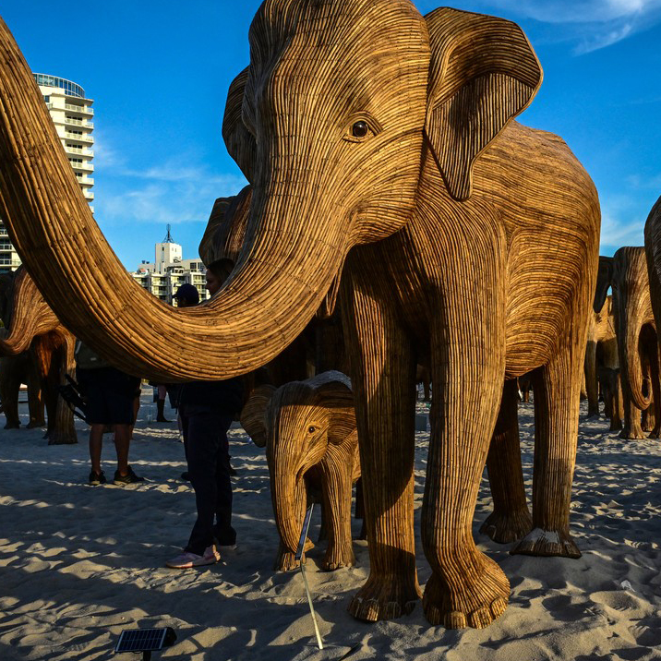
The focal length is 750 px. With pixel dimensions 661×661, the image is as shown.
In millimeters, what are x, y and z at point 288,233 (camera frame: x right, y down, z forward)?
(-123, -286, 2195)

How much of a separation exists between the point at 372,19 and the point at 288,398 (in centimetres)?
212

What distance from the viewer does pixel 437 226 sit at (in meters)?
2.94

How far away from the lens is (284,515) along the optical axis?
3934 mm

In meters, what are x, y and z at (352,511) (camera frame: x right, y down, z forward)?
(0.18, 1.48, 6.22)

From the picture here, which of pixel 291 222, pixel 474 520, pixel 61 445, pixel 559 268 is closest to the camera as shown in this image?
pixel 291 222

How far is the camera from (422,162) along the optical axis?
9.23 feet

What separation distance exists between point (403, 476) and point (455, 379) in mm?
567

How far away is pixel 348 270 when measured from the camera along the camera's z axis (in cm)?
323

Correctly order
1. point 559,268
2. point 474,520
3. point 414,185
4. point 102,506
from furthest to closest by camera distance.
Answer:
point 102,506, point 474,520, point 559,268, point 414,185

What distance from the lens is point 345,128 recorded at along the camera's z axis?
2.45m

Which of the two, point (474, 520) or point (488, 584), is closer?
point (488, 584)

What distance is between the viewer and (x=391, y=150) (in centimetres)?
262

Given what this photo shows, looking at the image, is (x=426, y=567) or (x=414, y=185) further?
(x=426, y=567)

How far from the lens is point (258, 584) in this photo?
4.12m

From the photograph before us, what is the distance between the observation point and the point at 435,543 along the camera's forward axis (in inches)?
121

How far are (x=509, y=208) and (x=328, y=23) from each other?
1.19m

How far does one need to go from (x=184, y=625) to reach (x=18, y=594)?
1.18m

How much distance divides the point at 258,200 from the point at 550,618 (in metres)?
2.23

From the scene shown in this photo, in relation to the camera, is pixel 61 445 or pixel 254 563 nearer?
pixel 254 563

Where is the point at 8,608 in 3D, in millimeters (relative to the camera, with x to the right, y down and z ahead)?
(-1667, 1440, 3897)

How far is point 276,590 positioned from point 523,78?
278cm

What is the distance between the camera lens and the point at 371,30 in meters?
2.56
